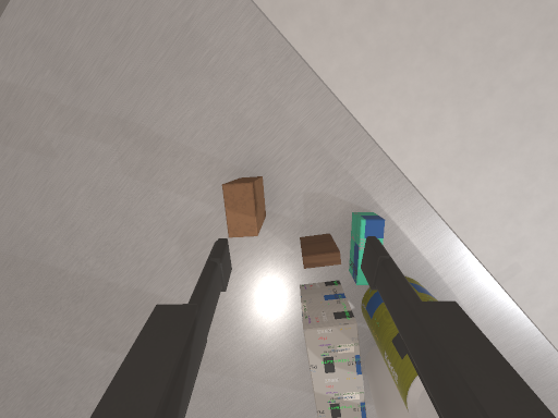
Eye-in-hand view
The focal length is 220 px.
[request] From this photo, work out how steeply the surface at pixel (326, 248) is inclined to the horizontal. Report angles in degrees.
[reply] 88
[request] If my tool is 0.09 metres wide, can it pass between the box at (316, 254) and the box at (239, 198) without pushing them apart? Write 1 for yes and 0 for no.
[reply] 0
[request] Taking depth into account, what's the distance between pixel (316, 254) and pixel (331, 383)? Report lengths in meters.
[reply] 0.12
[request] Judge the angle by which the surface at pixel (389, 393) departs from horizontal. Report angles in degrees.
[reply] 86
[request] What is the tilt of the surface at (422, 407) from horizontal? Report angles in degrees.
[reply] 1
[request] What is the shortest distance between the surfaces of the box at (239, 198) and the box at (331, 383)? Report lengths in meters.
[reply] 0.09
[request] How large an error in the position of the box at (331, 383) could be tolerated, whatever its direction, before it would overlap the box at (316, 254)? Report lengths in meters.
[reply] 0.04
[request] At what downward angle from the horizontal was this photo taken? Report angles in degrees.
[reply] 77
